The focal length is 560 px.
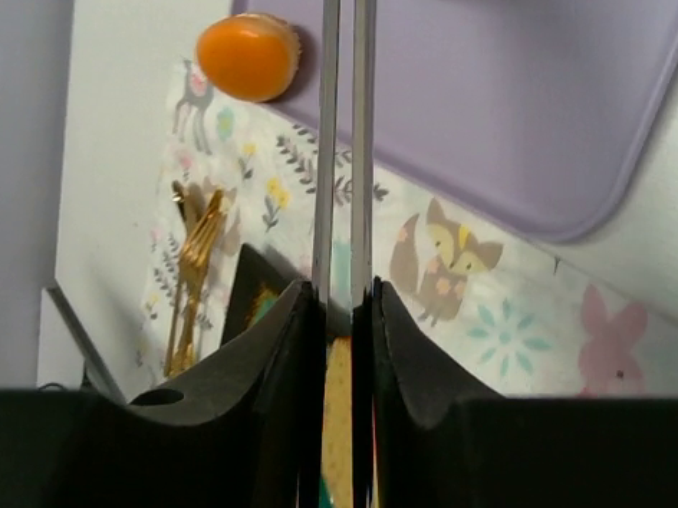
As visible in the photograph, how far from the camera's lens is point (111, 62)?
61.1 cm

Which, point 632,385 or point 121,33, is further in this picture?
point 121,33

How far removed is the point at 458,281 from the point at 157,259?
366mm

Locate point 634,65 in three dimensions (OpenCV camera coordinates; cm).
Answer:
(11.5, -7.4, 21.0)

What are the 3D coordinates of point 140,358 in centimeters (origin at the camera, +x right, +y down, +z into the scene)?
(-21.3, 11.1, 62.0)

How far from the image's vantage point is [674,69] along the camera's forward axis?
0.661ft

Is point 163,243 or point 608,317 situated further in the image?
point 163,243

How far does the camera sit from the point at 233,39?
334 millimetres

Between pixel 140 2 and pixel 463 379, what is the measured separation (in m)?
0.57

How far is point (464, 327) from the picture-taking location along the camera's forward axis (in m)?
0.29

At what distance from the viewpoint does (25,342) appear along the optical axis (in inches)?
36.32

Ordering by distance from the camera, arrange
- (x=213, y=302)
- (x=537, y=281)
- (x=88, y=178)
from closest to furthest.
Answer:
(x=537, y=281) → (x=213, y=302) → (x=88, y=178)

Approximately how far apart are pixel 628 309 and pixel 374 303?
0.15 meters

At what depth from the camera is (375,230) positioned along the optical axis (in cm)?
32.9

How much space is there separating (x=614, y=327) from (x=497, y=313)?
57mm

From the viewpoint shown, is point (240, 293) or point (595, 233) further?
point (240, 293)

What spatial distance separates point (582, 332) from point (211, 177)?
0.33 meters

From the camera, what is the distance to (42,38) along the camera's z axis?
0.72 m

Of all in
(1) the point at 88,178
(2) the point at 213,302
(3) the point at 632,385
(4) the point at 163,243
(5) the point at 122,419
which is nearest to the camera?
(5) the point at 122,419

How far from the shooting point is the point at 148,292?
58.6cm

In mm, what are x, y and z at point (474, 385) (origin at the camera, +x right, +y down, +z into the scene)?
(20, 19, 83)

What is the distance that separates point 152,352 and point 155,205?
153 mm

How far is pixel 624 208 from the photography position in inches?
8.72
